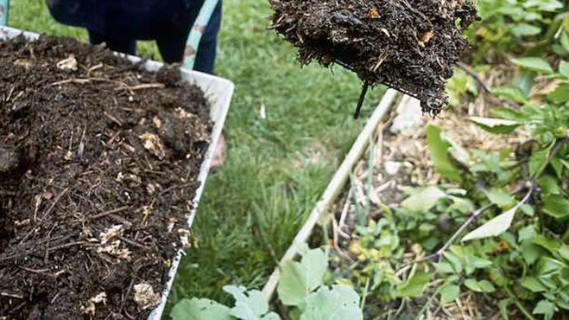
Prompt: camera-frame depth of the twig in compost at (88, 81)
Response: 1.51m.

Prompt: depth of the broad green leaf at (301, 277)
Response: 1.60m.

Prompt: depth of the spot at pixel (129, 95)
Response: 1.52m.

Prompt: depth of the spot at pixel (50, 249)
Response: 1.32m.

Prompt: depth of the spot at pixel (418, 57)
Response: 1.28m.

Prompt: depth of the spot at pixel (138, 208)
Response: 1.40m.

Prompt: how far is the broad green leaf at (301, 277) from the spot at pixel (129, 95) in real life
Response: 0.42m.

